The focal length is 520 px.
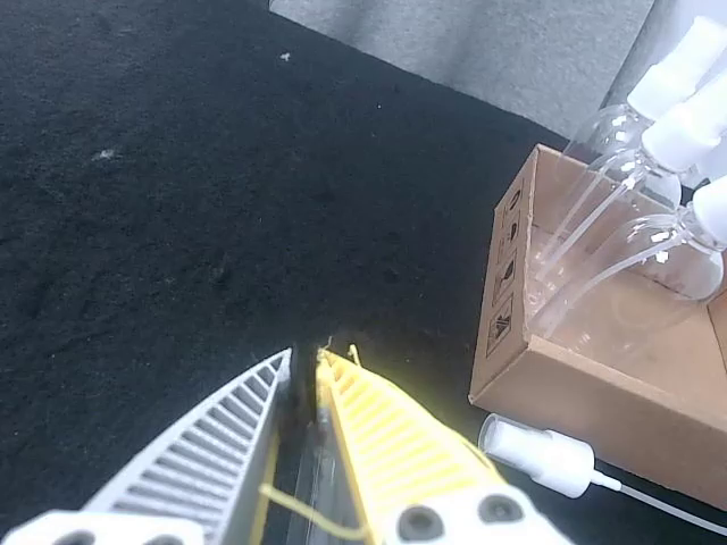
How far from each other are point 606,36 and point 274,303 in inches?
18.58

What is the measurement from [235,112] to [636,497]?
0.309m

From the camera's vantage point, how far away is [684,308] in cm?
21.6

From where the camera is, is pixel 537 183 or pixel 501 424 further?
pixel 537 183

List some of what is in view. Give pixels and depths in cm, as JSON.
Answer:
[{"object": "box", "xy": [591, 387], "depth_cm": 20.5}]

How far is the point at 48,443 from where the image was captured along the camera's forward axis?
0.182 meters

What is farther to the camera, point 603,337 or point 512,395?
point 603,337

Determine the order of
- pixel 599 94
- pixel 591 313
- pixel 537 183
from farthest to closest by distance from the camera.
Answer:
pixel 599 94, pixel 537 183, pixel 591 313

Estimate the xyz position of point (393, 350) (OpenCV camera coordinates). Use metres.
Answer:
(0.020, 0.041, 0.249)

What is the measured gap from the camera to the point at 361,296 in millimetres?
266

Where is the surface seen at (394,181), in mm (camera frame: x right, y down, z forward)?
(28, -57, 340)

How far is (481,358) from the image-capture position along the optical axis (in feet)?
0.811

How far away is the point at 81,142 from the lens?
0.281m

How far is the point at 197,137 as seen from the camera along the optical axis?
0.313 metres

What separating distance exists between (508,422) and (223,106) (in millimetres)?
259

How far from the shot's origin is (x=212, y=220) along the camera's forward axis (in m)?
0.272

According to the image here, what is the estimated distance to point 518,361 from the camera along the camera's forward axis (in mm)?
208

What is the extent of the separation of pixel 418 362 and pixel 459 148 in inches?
7.96
